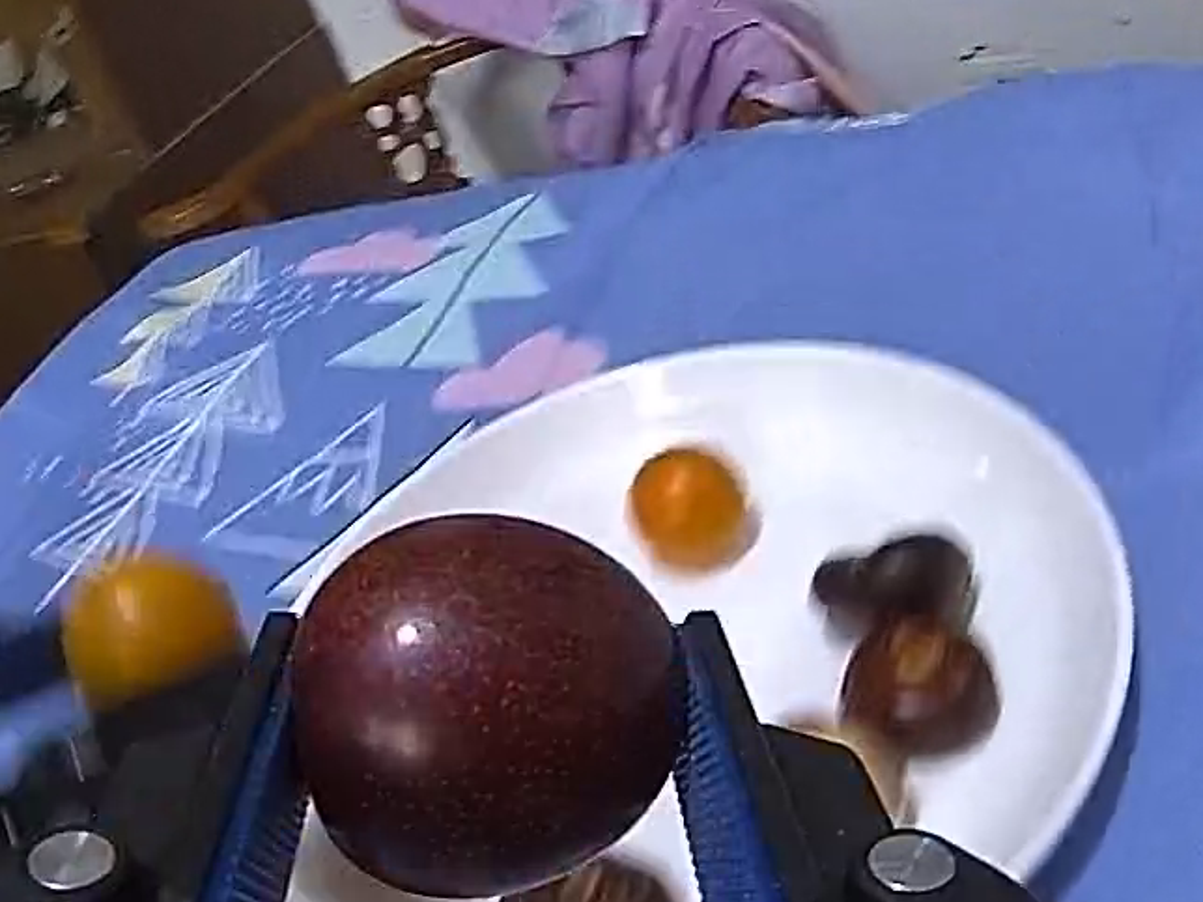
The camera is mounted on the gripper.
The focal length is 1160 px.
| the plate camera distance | 374 millimeters. |
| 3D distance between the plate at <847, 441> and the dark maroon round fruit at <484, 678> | 299 millimeters. |
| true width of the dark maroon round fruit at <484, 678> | 36 millimeters. |
